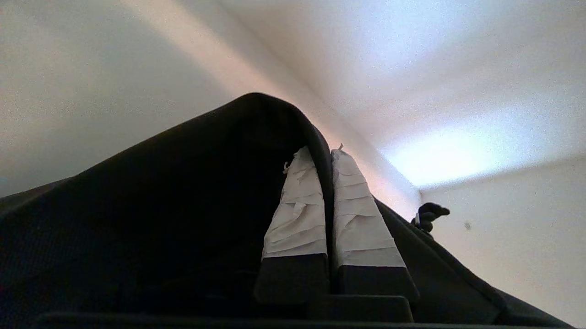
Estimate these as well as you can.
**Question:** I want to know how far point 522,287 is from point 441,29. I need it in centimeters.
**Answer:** approx. 53.1 cm

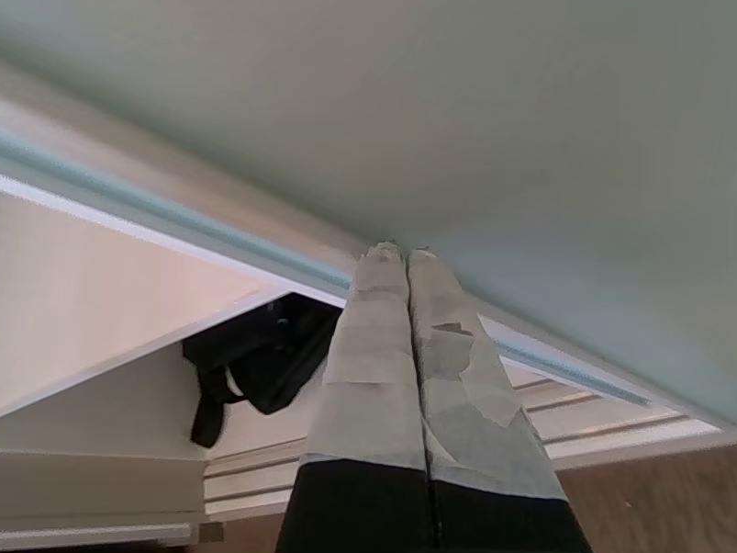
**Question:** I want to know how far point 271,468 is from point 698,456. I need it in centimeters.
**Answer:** approx. 64.0 cm

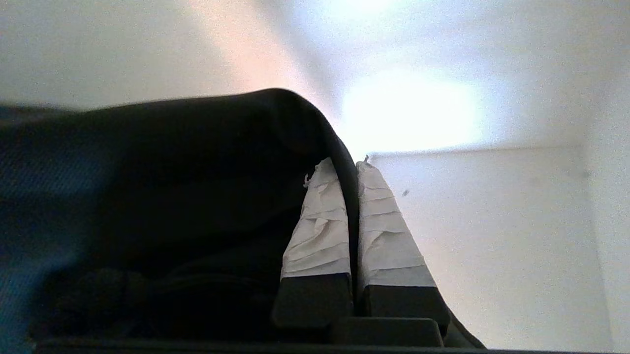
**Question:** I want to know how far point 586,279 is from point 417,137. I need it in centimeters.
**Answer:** approx. 42.6 cm

